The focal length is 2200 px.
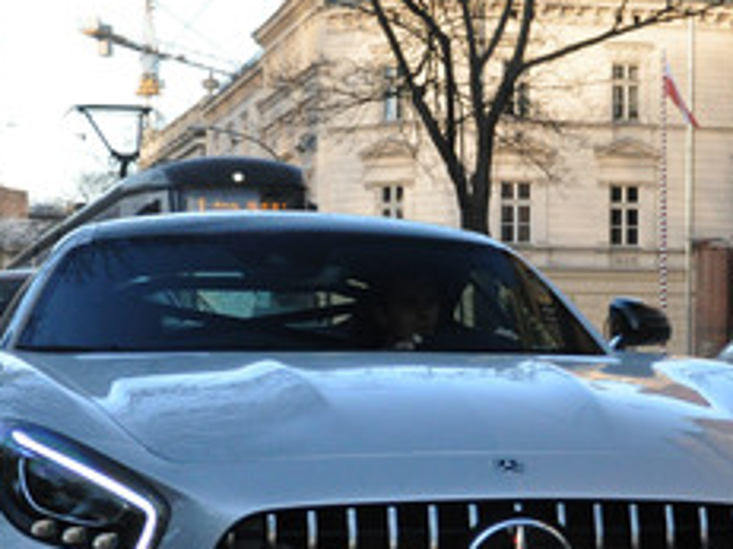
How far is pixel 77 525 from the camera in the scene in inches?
169

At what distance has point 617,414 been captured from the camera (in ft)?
15.3

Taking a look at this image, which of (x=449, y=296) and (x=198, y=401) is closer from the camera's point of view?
(x=198, y=401)

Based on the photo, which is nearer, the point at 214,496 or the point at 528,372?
the point at 214,496

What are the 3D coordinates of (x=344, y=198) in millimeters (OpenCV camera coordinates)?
(-738, -2530, 73781)

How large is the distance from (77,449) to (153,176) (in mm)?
22524

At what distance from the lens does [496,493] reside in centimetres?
419

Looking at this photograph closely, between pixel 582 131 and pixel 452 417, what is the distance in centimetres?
6913

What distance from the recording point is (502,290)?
20.1 feet

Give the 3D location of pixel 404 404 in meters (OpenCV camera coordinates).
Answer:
(0.08, 0.27, 4.60)

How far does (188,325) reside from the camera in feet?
18.6

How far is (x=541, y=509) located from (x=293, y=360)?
3.73 ft

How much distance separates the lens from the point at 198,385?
4870 millimetres

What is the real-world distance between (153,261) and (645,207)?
225ft

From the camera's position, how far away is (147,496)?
4246 mm

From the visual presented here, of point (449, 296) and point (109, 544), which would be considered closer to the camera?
point (109, 544)

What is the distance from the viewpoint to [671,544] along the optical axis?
14.0 ft

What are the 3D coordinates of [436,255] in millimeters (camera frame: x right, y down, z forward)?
(197, -53, 6205)

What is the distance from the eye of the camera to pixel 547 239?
7243 centimetres

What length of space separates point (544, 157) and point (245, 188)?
20.0 meters

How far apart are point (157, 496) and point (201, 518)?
0.13m
